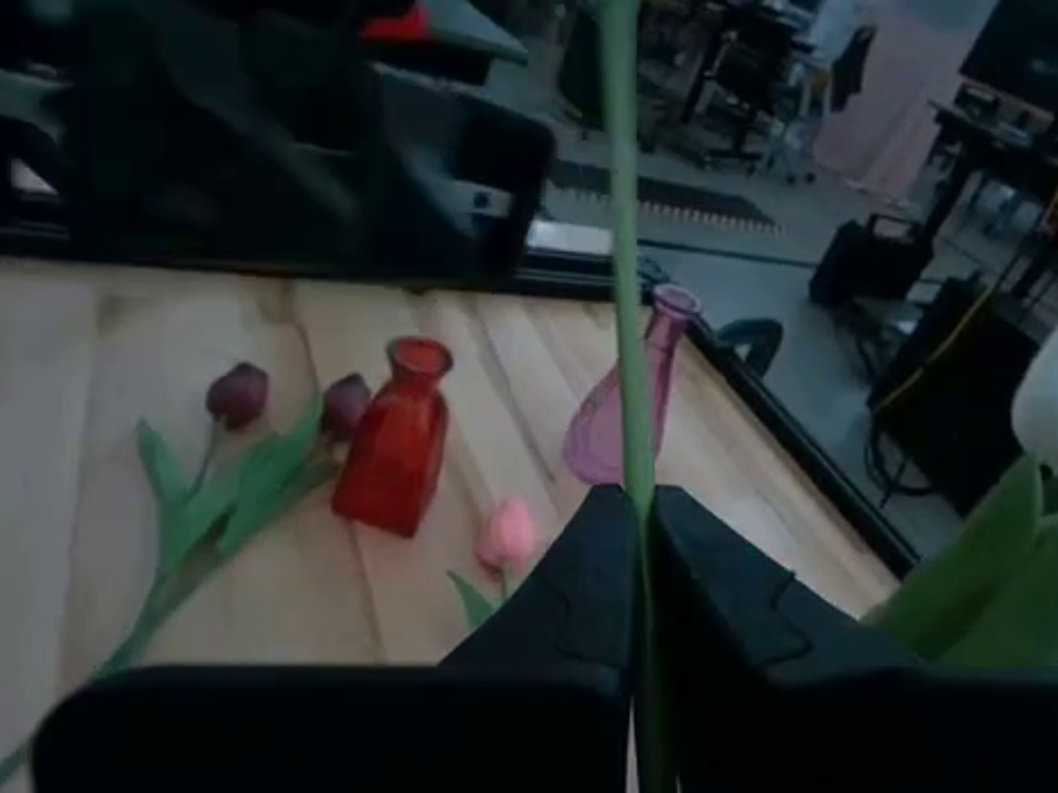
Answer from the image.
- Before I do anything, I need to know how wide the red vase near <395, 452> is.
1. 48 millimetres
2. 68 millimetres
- 1
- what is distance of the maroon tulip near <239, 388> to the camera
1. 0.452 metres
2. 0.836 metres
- 1
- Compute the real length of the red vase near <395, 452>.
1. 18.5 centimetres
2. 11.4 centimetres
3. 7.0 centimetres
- 2
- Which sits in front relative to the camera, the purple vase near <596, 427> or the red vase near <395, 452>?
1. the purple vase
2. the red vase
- 2
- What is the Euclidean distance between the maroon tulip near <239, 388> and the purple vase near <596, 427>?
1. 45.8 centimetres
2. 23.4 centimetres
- 2
